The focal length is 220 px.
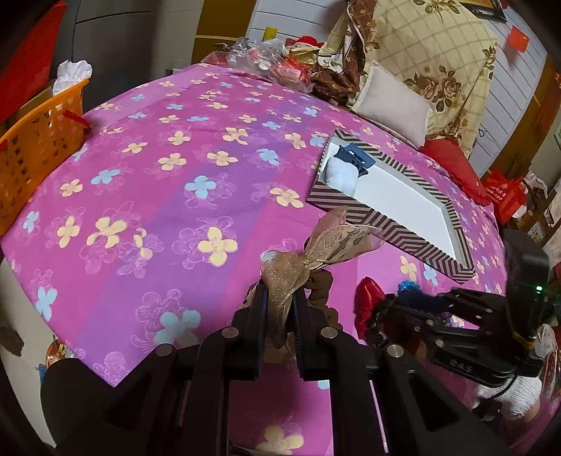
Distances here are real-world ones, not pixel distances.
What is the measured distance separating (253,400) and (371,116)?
3.443 ft

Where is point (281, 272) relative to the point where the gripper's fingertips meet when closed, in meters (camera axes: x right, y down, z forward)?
(0.001, -0.015, -0.014)

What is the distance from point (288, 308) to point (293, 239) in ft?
0.458

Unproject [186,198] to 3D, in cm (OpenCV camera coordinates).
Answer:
(-11.0, -4.4, 23.2)

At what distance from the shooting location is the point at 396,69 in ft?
2.456

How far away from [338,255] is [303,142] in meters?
0.313

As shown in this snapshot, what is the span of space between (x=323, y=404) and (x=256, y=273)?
0.138m

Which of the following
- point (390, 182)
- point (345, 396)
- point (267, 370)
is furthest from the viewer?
point (390, 182)

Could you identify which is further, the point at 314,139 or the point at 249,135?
the point at 314,139

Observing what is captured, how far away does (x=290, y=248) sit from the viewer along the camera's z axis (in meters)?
0.230

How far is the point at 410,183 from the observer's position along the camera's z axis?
0.420 meters

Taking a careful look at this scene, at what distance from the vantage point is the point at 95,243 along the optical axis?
0.162 meters

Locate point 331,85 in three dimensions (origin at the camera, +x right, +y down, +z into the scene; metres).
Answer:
(0.217, -0.649, 0.752)

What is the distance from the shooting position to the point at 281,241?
0.233m

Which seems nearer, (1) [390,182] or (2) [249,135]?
(2) [249,135]

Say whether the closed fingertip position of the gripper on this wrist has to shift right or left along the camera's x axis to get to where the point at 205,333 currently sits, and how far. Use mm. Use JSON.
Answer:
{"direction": "left", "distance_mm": 61}

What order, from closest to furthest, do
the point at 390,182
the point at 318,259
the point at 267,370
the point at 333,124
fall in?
the point at 318,259
the point at 267,370
the point at 390,182
the point at 333,124

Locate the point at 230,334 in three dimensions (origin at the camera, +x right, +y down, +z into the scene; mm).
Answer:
(-19, 38, 76)

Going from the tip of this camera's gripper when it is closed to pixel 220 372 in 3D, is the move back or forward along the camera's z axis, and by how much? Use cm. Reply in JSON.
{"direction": "back", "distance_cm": 7.4}

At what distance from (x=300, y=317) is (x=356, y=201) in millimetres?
200

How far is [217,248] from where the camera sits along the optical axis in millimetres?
206

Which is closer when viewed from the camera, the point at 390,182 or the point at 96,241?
the point at 96,241

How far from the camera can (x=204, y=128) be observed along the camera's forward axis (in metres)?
0.331

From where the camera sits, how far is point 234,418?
0.118 m

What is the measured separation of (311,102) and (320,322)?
0.715 metres

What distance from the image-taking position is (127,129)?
283 mm

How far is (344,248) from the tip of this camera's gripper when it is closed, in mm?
49
